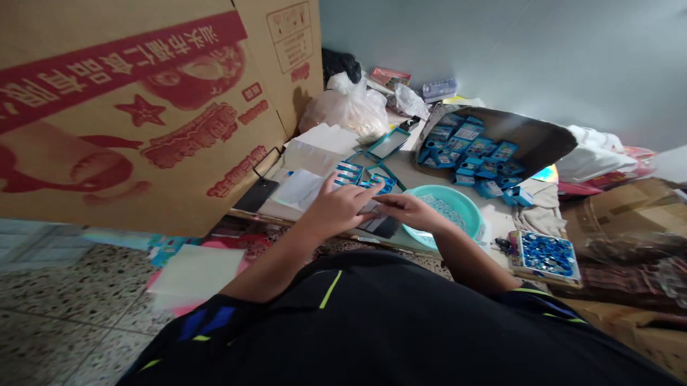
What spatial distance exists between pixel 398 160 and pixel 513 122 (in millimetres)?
501

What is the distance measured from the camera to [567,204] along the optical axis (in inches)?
45.05

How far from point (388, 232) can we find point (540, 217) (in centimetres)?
89.0

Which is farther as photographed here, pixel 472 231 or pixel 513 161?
pixel 513 161

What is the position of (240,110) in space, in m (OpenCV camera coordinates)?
(-0.270, -0.293, 0.507)

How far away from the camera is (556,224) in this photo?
2.263 feet

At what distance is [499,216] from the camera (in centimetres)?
70.2

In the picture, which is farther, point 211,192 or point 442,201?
point 442,201

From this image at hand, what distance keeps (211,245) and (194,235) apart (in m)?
0.35

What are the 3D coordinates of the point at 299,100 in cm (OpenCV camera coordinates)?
(-16.9, -48.3, 70.9)

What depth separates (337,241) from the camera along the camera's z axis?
134.8cm

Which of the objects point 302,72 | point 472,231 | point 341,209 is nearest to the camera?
point 341,209

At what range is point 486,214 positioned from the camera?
2.343ft

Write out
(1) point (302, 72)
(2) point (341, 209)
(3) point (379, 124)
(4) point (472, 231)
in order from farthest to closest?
1. (3) point (379, 124)
2. (1) point (302, 72)
3. (4) point (472, 231)
4. (2) point (341, 209)

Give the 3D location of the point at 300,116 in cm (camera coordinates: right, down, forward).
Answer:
(-17.7, -43.3, 77.0)

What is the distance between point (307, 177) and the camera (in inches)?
12.56

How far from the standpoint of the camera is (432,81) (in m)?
0.91

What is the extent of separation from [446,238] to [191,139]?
22.95 inches

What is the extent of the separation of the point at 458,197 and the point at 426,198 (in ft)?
0.40

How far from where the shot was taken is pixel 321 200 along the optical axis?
29.0 centimetres

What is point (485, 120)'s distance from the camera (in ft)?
2.04

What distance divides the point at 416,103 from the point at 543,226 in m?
1.00

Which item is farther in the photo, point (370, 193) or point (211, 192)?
point (211, 192)
